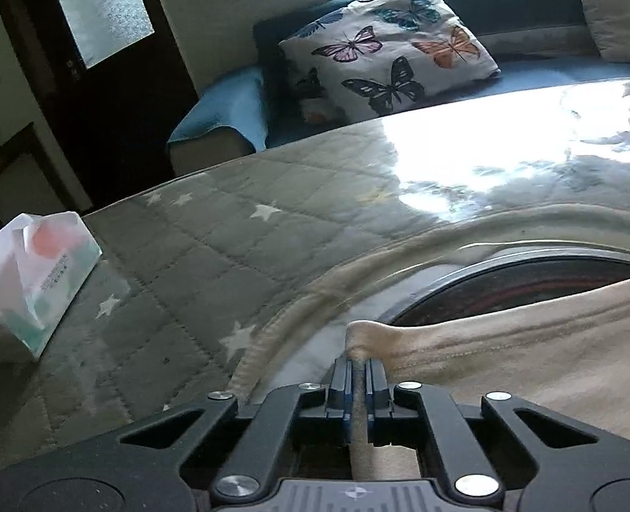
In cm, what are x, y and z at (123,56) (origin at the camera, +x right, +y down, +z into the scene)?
(-99.2, -100.6, 174.2)

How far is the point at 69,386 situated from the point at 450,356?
9.05 inches

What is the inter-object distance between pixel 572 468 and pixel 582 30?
6.253 feet

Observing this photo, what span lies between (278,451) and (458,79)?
1.333 metres

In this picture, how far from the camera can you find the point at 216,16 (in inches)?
59.05

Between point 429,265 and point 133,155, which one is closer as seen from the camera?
point 429,265

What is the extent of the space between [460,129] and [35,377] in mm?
385

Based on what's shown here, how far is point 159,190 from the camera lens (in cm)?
40.2

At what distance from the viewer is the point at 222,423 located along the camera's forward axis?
0.086 meters

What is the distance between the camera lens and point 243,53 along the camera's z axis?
1.592 m

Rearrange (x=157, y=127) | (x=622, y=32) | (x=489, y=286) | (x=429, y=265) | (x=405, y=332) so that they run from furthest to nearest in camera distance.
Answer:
1. (x=157, y=127)
2. (x=622, y=32)
3. (x=429, y=265)
4. (x=489, y=286)
5. (x=405, y=332)

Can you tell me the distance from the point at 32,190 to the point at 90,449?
8.203 ft

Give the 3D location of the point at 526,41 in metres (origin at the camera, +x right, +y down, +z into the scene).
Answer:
(0.833, -0.890, 1.344)

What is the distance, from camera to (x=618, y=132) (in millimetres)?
248

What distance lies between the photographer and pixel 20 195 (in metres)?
1.950

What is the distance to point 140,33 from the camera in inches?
71.35

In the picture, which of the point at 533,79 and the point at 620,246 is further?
the point at 533,79

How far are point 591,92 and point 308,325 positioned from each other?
0.348 metres

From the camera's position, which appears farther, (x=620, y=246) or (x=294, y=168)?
(x=294, y=168)

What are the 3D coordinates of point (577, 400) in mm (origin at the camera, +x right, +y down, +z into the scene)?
(98, 55, 124)

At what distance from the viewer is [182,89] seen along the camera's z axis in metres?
1.815

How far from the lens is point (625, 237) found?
0.175 metres

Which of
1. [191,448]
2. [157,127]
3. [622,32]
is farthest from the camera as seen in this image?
[157,127]
